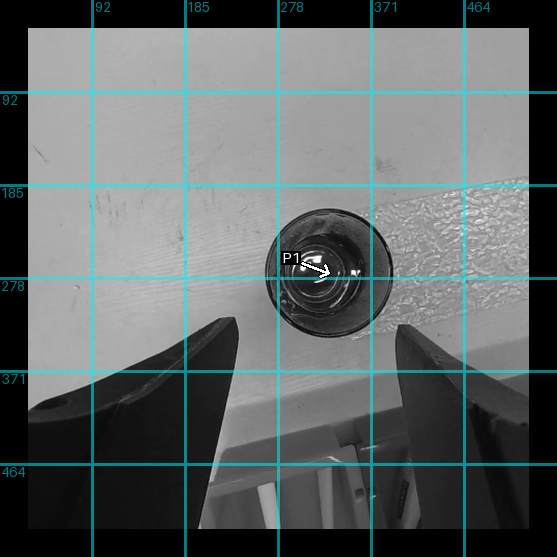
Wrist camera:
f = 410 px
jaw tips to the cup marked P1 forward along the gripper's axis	14 cm
